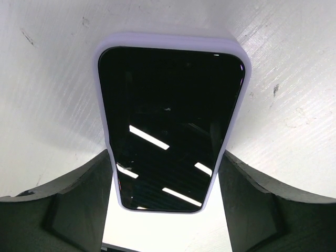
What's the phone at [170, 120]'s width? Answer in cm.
6.8 cm
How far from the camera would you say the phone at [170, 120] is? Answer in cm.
11.6 cm
